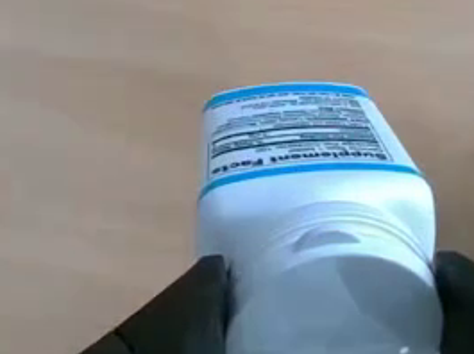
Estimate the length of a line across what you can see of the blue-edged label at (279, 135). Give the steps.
Actual size ≈ 4.3 cm
Edges: (204, 143), (387, 124)
Size in pixels = √((387 − 204)² + (143 − 124)²) = 184 px
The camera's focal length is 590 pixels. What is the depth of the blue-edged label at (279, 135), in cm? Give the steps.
Distance from the camera = focal length × actual size / size in pixels = 590 × 4.3 / 184 = 13.8 cm
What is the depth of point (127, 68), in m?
0.227
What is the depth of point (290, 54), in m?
0.235
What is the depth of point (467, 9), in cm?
24.4
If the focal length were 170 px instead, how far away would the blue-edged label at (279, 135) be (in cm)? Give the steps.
Distance from the camera = focal length × actual size / size in pixels = 170 × 4.3 / 184 = 4.0 cm
